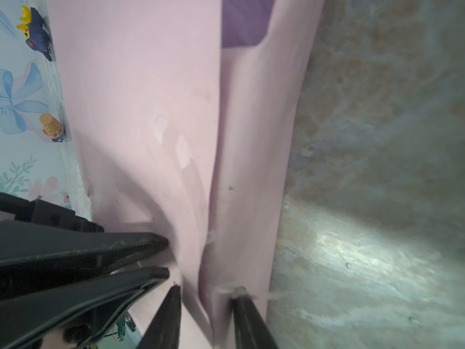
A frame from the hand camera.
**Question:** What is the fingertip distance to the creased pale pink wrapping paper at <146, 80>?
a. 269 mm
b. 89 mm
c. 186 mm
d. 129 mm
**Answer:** b

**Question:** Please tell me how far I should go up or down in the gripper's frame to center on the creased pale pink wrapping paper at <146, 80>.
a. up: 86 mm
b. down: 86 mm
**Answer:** a

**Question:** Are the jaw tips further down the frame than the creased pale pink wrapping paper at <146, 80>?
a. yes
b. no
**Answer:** a

